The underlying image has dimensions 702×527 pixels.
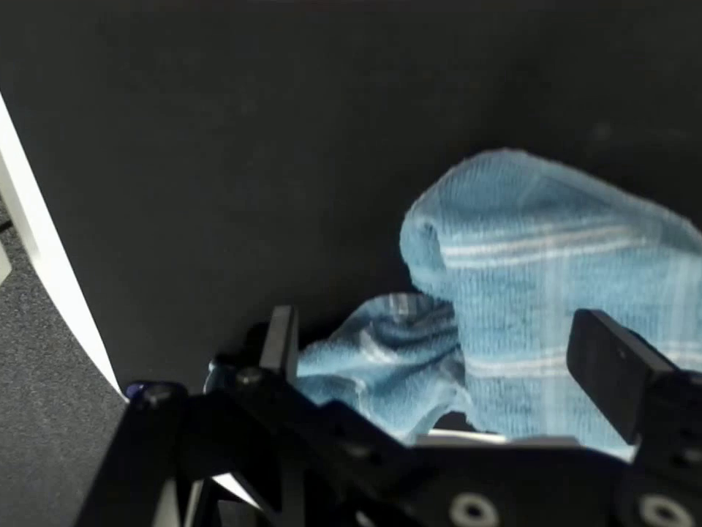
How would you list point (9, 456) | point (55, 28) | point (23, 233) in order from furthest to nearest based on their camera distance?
point (9, 456)
point (23, 233)
point (55, 28)

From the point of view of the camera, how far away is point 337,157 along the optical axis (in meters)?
0.233

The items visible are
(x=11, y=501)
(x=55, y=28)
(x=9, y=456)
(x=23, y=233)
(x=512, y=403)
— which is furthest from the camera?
(x=11, y=501)

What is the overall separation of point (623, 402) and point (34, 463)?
2.719m

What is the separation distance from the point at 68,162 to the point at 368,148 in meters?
0.147

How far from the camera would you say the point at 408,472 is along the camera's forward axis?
3.20 inches

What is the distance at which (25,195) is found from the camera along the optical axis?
256 mm

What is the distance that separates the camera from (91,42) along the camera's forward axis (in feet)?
0.659

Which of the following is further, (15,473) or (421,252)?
(15,473)

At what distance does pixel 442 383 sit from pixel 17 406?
2.160 meters

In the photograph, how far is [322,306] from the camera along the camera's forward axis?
303 mm

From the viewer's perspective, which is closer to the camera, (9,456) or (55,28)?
(55,28)

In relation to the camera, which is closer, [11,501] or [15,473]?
[15,473]

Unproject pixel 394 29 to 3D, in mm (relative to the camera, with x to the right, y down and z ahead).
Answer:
(17, -91, 194)

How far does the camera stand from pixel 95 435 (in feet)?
6.605

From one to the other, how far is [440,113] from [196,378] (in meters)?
0.259

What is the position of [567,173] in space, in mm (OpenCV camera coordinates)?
(96, -40, 227)

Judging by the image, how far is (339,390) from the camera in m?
0.319

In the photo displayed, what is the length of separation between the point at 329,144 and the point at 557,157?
0.103 meters

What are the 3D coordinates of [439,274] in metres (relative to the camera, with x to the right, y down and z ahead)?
(0.043, 0.005, 0.247)

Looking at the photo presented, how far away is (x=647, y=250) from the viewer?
200 mm

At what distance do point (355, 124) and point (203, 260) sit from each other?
12.0 centimetres

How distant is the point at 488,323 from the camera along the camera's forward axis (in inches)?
8.42
